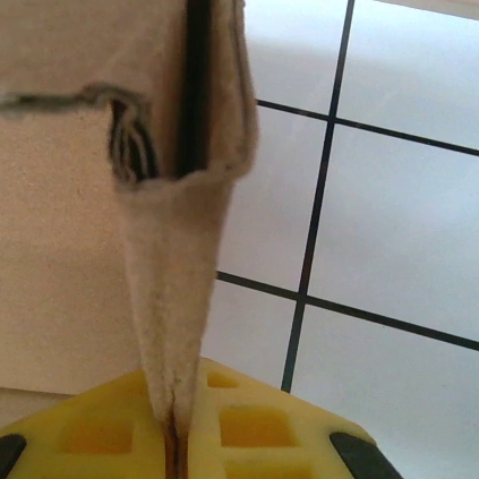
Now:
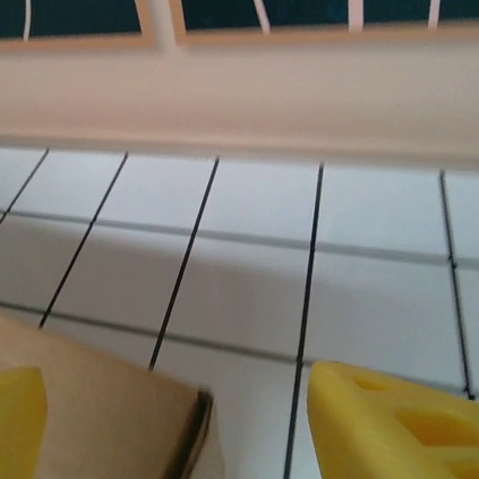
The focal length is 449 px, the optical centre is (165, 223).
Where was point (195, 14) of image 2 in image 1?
out of view
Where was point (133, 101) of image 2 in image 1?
out of view
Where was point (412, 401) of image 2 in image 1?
on the gripper
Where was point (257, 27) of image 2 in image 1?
out of view
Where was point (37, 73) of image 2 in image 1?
out of view
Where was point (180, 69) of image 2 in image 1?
out of view
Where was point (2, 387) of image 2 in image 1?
on the gripper
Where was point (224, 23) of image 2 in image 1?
out of view
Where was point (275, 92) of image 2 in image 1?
out of view
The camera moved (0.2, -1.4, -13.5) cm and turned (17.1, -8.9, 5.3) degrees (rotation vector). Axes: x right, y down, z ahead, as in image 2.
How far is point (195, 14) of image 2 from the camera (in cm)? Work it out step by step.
Same point in image 1: out of view, so can't triangulate
Depth ~ 38.9 cm
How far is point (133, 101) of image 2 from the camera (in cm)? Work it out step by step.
Same point in image 1: out of view, so can't triangulate
Depth ~ 47.7 cm
